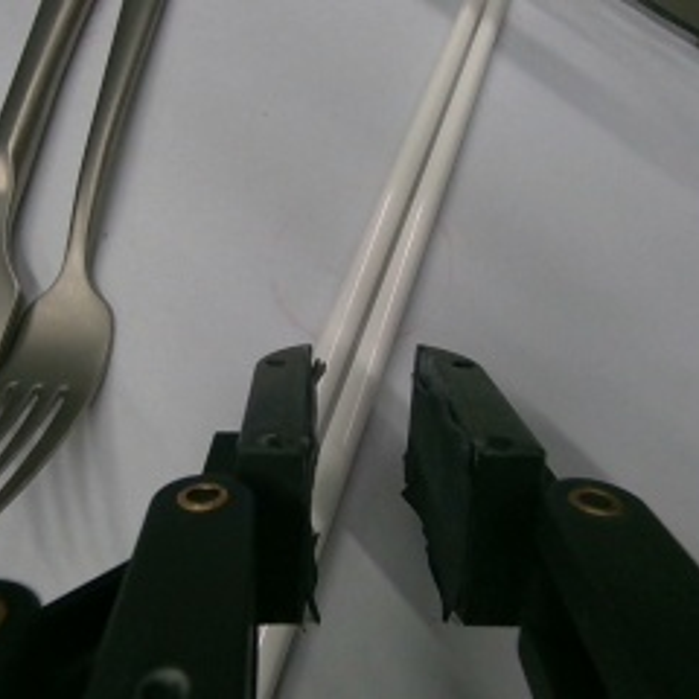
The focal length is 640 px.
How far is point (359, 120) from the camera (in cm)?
14.5
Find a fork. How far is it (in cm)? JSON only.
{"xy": [39, 388], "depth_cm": 13.1}
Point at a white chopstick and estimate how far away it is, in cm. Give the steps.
Pixel: (374, 295)
Edges: (357, 257), (415, 277)
Size in the image = sqrt((415 - 357)^2 + (277 - 257)^2) = 61 px
Physical size ≈ 1.3 cm
Depth = focal length * physical size / size in the image = 640 * 1.3 / 61 = 13.6 cm
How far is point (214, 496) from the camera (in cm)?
7.1
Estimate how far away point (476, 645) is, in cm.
10.4
